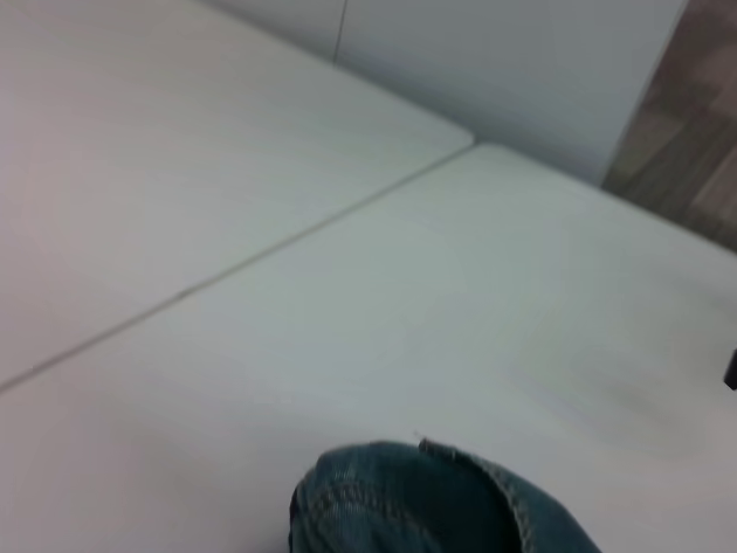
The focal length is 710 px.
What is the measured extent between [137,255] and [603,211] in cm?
48.1

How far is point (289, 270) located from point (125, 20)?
540 mm

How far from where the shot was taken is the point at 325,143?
753mm

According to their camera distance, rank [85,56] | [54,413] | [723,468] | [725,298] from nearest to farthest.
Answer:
[54,413] → [723,468] → [725,298] → [85,56]

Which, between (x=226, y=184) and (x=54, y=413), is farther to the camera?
(x=226, y=184)

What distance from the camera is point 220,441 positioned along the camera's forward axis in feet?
1.360

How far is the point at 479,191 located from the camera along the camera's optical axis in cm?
73.9

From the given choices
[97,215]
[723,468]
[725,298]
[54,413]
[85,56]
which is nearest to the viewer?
[54,413]

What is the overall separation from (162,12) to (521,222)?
1.927 ft

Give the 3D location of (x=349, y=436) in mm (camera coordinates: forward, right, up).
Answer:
(437, -12, -99)

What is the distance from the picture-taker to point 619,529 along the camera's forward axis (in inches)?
16.75

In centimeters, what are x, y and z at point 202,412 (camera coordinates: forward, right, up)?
(42.9, -10.0, -8.2)

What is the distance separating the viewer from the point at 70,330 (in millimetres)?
459

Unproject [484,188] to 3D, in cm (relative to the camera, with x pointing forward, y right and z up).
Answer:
(74.4, 12.1, 9.2)

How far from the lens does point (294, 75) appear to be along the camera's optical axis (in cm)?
88.6

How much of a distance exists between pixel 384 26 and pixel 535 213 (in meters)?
0.371

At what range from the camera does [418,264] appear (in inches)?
23.83

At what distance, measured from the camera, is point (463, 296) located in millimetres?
581

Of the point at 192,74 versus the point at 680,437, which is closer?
the point at 680,437

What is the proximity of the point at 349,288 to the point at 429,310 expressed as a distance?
66 millimetres

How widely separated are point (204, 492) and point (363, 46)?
2.375 feet

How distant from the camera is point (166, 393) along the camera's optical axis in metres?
0.435

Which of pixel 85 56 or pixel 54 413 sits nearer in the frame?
pixel 54 413
